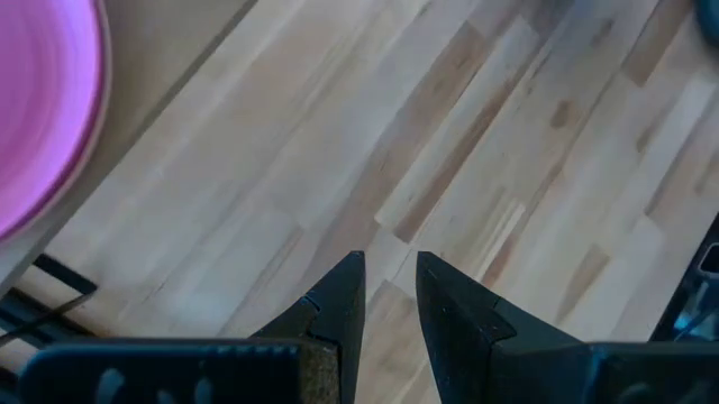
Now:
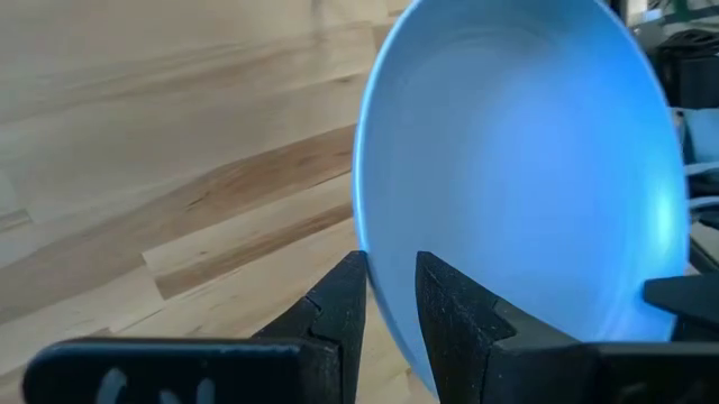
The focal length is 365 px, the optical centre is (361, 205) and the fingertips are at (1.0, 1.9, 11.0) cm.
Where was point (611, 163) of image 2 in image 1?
out of view
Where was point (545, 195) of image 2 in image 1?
out of view
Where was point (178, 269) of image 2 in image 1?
[402, 218]
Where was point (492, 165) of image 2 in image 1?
out of view
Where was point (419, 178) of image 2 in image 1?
out of view
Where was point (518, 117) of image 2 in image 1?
out of view
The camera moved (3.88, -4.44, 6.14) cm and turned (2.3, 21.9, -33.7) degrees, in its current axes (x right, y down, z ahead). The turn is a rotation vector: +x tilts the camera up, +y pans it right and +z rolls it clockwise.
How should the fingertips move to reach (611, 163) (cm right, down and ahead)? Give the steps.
Same point in image 1: out of view, so can't triangulate
Depth ≈ 18.0 cm
Right of the camera ≈ 12.5 cm
Down from the camera ≈ -2.1 cm
Offset = (right, down, depth) − fingertips = (12.5, -2.1, 18.0) − (1.0, 1.9, 11.0) = (11.5, -4.0, 7.0) cm
Is that point where the fingertips would close? no
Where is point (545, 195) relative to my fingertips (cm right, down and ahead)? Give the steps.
Same point in image 1: out of view, so can't triangulate
Depth ≈ 16.7 cm
Right of the camera = (x − centre x) × depth / focal length = (545 − 361) × 16.7 / 365 = 8.4 cm
Down from the camera = (y − centre y) × depth / focal length = (195 − 205) × 16.7 / 365 = -0.5 cm
Offset = (right, down, depth) − fingertips = (8.4, -0.5, 16.7) − (1.0, 1.9, 11.0) = (7.4, -2.4, 5.7) cm
Is that point where the fingertips would close? no
